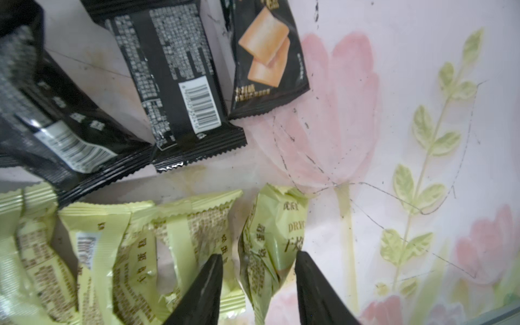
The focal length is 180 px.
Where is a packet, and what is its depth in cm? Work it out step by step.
Location: (271, 238)
Edges: (239, 240), (292, 263)
Size in the image = sqrt((292 - 239)**2 + (263 - 240)**2) = 58 px
True size ~ 3.4 cm
Distance from the camera = focal length * true size / size in the image = 180 * 3.4 / 58 = 10.6 cm
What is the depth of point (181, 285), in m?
0.09
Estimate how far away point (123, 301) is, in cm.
9.4
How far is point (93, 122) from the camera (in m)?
0.09
